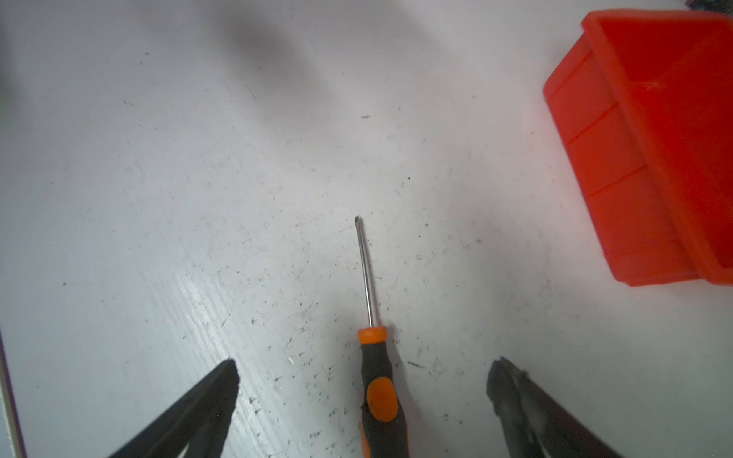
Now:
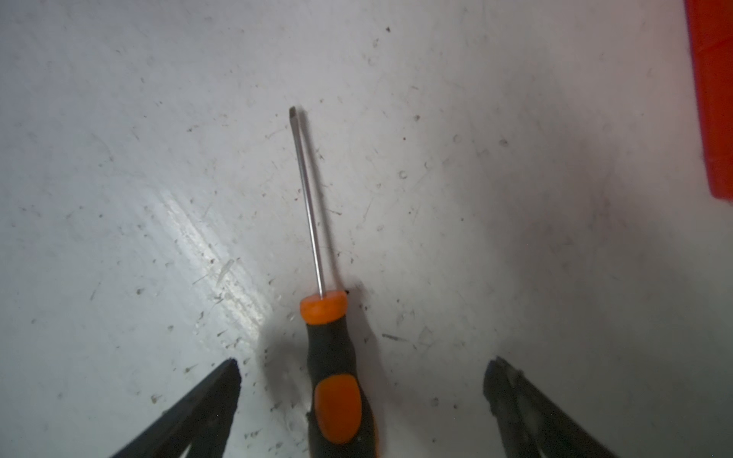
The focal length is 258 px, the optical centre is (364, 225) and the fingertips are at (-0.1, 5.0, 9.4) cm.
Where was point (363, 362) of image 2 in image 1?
[395, 381]
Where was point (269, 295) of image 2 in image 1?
[334, 329]
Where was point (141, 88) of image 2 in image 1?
[272, 202]
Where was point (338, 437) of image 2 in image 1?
[384, 418]
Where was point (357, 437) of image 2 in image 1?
[395, 419]
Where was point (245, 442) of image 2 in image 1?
[309, 441]
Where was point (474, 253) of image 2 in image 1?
[466, 309]
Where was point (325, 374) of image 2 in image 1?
[375, 377]
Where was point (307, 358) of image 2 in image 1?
[361, 368]
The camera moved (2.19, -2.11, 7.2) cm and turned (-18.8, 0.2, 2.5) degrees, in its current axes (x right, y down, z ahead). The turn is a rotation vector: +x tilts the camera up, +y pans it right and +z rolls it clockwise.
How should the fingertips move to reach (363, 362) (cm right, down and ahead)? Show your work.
Same point in image 1: (395, 381)
Lens distortion: small
Corrected for the turn = (395, 381) rotated by (18.8, -0.2, -2.5) degrees = (395, 280)
Disparity in y = 280 - 362 = -82 px
Pixels from centre = 280 - 225 = 55 px
Depth = (focal length * move down - pixels from centre * move ahead) / disparity = (258 * (-2.11) - 55 * 7.2) / (-82) = (-544.38 - 396) / (-82) = -940.38 / (-82) = 11.5 cm
Right of the camera ≈ -0.1 cm
Down from the camera ≈ 5.8 cm
Offset = (right, down, depth) - fingertips = (-0.1, 5.8, 11.5) - (-0.1, 5.0, 9.4) = (0.0, 0.8, 2.1) cm
Between the fingers? no
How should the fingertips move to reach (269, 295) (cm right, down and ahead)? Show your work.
Same point in image 1: (334, 329)
Lens distortion: small
Corrected for the turn = (334, 329) rotated by (18.8, -0.2, -2.5) degrees = (338, 240)
Disparity in x = 338 - 269 = 69 px
Pixels from centre = 338 - 364 = -26 px
Depth = (focal length * move right - pixels from centre * move ahead) / disparity = (258 * 2.19 - (-26) * 7.2) / 69 = (565.02 - (-187.2)) / 69 = 752.22 / 69 = 10.9 cm
Right of the camera ≈ -4.1 cm
Down from the camera ≈ 2.8 cm
Offset = (right, down, depth) - fingertips = (-4.1, 2.8, 10.9) - (-0.1, 5.0, 9.4) = (-4.0, -2.2, 1.5) cm
Between the fingers? no
